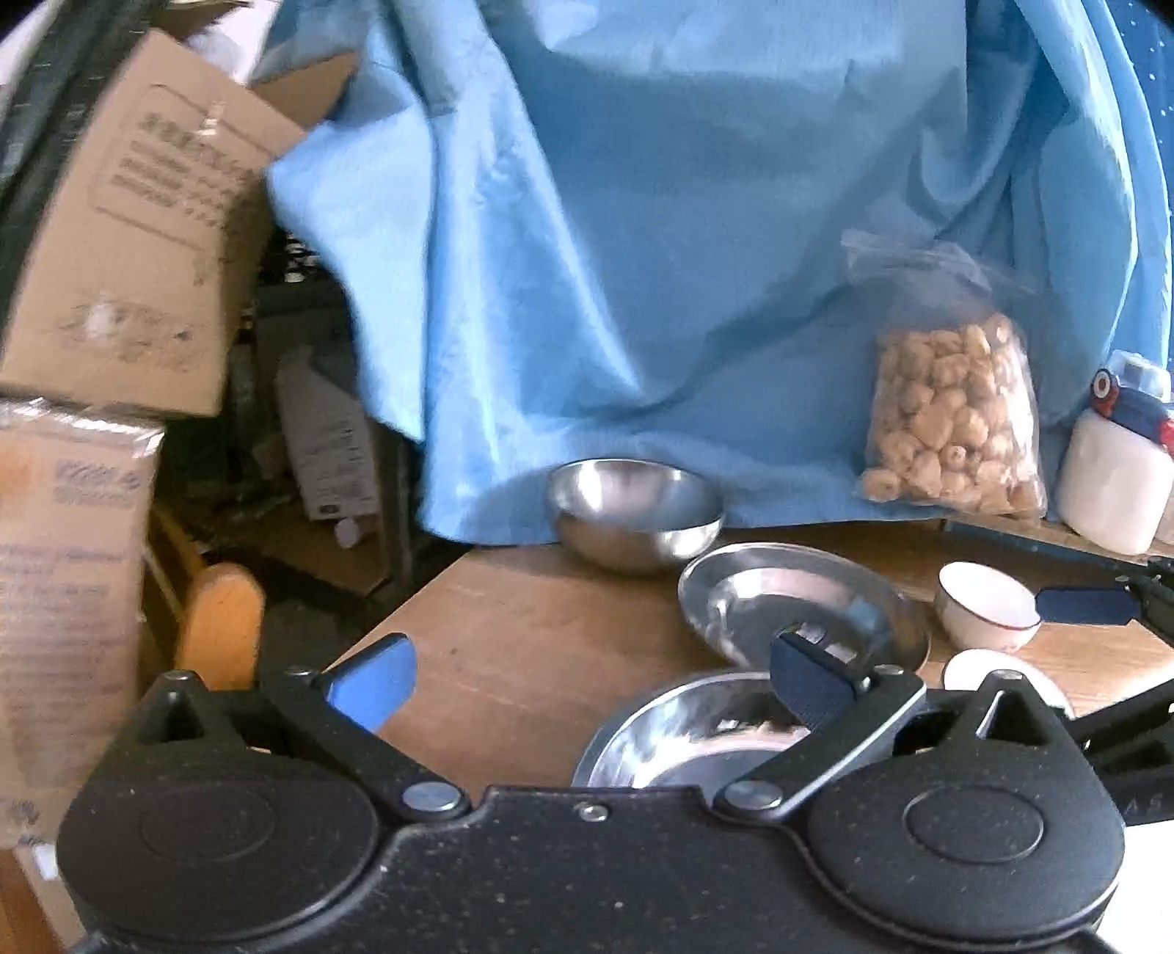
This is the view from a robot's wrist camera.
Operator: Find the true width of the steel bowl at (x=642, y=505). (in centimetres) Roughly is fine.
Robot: ~12 cm.
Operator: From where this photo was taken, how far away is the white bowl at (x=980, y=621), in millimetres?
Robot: ~278 mm.
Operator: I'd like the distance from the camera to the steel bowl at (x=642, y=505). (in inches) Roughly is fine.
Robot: ~16 in.
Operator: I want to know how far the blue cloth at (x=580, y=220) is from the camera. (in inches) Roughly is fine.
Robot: ~14 in.
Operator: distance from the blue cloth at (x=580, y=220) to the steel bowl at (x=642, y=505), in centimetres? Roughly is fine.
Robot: ~22 cm.
